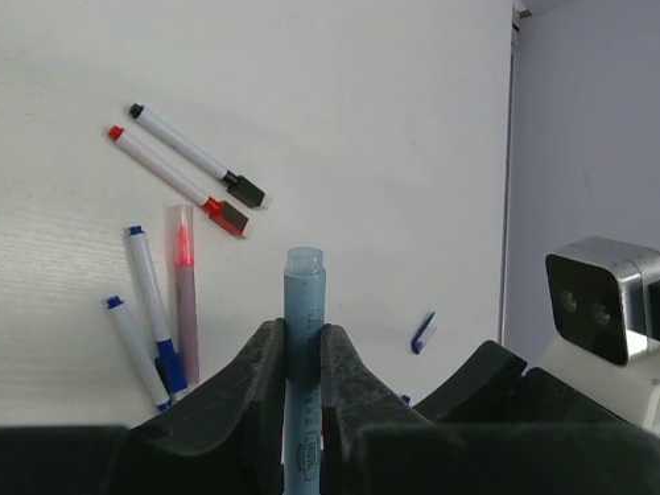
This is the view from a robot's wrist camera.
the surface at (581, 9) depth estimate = 70.8 centimetres.
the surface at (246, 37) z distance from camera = 38.2 centimetres.
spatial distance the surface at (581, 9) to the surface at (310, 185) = 52.8 centimetres.
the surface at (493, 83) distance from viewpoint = 66.2 centimetres.
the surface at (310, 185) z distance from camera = 42.0 centimetres.
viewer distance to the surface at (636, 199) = 61.3 centimetres.
